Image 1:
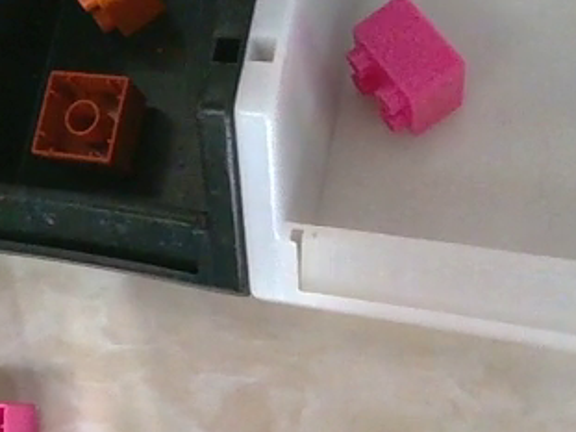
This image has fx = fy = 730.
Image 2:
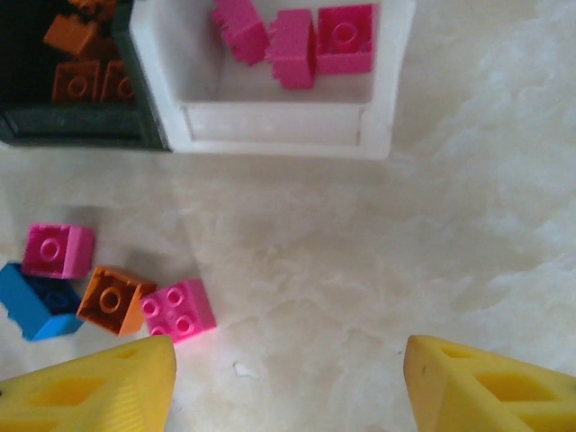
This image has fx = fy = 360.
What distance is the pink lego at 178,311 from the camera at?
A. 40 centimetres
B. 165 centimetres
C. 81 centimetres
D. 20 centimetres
D
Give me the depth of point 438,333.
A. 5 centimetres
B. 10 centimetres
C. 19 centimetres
C
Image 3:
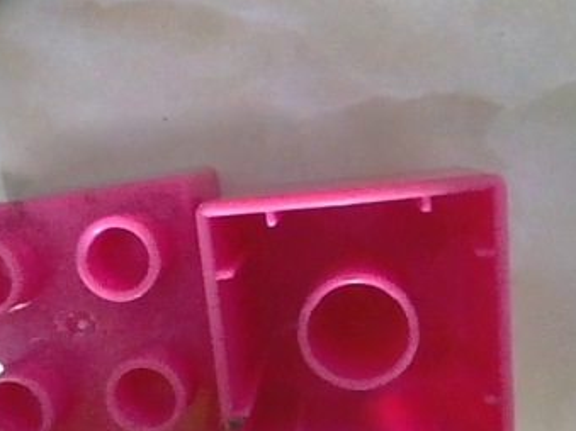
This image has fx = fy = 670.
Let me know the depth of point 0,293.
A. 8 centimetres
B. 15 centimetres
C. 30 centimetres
A
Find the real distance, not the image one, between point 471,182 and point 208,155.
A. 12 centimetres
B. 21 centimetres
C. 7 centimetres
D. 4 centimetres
D
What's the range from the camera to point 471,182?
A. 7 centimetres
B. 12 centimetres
A
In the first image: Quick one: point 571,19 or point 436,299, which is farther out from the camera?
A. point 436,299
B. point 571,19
B
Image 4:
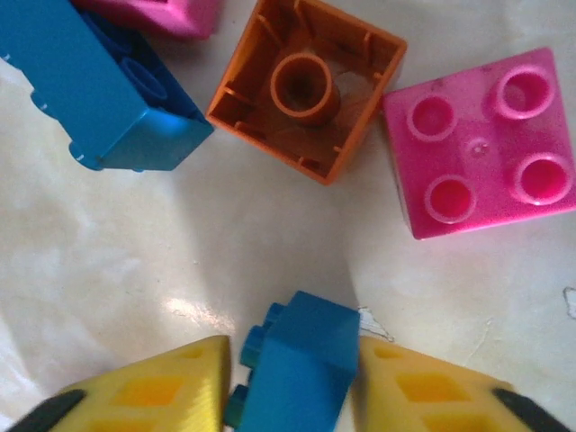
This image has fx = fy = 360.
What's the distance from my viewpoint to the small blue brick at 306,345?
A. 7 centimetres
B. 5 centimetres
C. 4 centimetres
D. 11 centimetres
A
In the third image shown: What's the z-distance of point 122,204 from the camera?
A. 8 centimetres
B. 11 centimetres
A
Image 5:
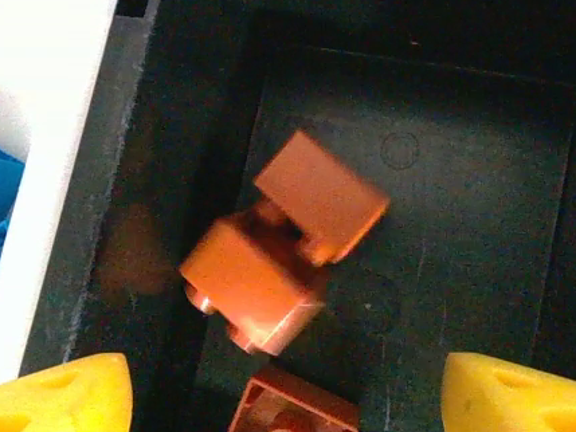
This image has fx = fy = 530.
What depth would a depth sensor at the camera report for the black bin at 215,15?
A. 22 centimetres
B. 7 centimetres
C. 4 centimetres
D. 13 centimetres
D
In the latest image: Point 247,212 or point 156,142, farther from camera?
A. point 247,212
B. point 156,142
A
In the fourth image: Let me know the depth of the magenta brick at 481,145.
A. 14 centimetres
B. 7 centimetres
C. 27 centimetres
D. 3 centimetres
B
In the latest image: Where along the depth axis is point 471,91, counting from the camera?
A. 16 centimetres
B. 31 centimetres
A
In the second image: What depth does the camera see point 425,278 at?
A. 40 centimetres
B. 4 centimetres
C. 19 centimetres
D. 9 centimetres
C
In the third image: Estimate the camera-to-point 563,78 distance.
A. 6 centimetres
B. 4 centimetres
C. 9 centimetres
C
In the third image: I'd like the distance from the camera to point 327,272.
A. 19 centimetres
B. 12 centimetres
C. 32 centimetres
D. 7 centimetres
D
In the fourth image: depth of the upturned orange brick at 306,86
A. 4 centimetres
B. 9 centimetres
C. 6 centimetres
B
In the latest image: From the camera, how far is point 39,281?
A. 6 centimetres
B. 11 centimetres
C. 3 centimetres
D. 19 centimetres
B
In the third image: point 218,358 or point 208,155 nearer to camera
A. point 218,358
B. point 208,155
A
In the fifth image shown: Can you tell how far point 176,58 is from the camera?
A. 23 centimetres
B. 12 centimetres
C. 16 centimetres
B
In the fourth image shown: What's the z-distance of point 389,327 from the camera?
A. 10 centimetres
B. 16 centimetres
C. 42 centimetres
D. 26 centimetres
A
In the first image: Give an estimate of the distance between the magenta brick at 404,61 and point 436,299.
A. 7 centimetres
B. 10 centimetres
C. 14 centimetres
A
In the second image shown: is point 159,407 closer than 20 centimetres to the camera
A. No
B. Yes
B
